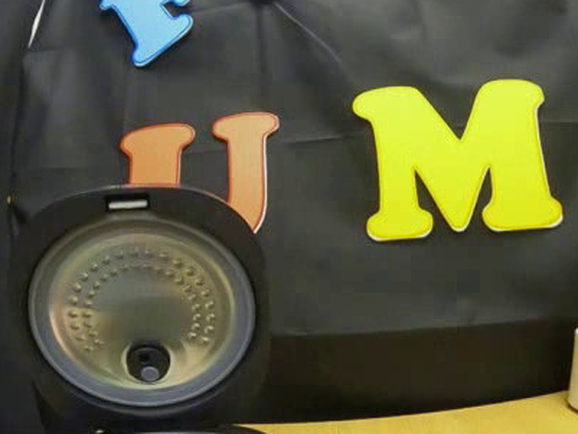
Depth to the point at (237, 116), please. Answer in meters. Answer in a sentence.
Measured from the camera, the point at (237, 116) is 0.818m away.

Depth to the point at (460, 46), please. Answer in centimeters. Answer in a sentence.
The camera sees the point at (460, 46) at a depth of 73.3cm.

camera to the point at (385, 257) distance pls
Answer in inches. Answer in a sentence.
The point at (385, 257) appears at a camera distance of 28.4in.

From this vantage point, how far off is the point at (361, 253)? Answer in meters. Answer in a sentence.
From where the picture was taken, the point at (361, 253) is about 0.732m away.

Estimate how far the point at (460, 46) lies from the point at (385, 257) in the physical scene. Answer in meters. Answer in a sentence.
A straight line from the point at (385, 257) to the point at (460, 46) would be 0.451m long.

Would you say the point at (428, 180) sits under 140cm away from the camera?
Yep

